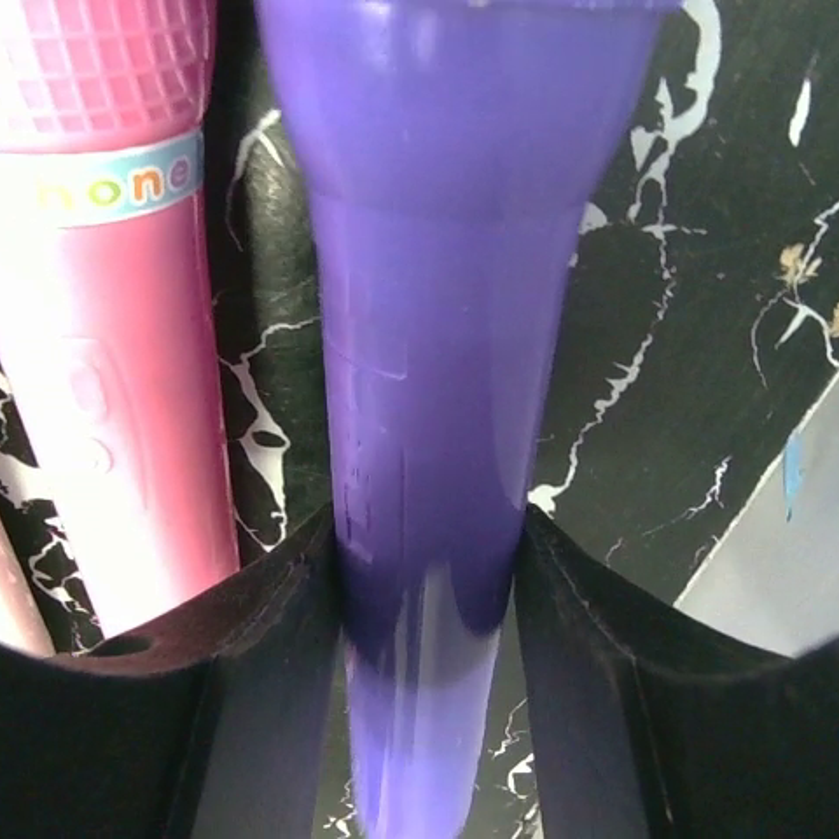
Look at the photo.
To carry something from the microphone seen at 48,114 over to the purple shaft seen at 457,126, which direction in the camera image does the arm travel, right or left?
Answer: Right.
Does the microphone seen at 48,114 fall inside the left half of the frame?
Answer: Yes.
